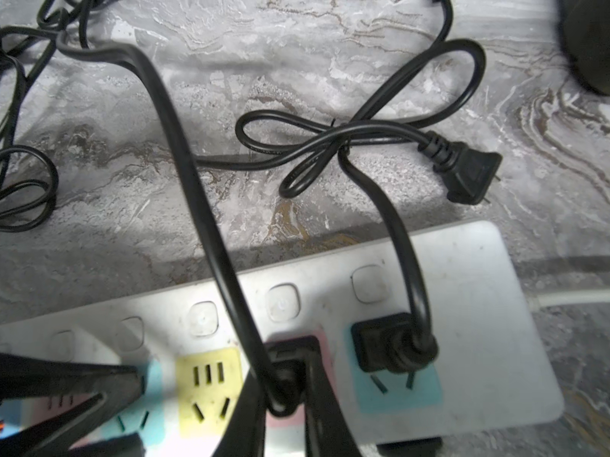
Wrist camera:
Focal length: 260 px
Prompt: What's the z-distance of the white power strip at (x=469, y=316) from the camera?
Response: The depth of the white power strip at (x=469, y=316) is 11.3 cm.

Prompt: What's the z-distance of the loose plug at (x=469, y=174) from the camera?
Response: The depth of the loose plug at (x=469, y=174) is 13.4 cm.

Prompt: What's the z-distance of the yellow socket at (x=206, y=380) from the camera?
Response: The depth of the yellow socket at (x=206, y=380) is 12.0 cm.

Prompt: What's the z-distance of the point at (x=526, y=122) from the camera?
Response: The depth of the point at (x=526, y=122) is 15.9 cm.

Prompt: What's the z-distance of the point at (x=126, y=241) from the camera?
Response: The depth of the point at (x=126, y=241) is 17.2 cm.

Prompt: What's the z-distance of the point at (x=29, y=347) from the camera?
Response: The depth of the point at (x=29, y=347) is 13.1 cm.

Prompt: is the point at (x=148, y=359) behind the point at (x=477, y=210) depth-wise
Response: Nope.

